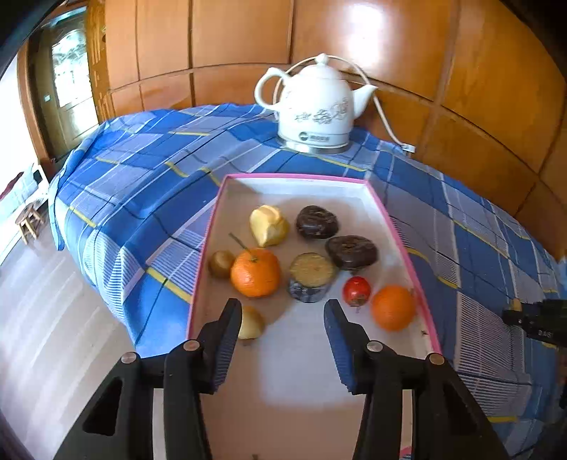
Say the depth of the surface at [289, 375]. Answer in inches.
5.6 inches
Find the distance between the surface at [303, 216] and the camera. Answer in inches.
8.7 inches
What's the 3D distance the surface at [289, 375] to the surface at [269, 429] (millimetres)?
45 millimetres
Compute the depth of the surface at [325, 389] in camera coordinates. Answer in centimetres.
13.5 centimetres
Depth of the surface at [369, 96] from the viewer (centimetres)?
32.0 centimetres
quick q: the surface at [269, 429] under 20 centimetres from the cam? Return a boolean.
true
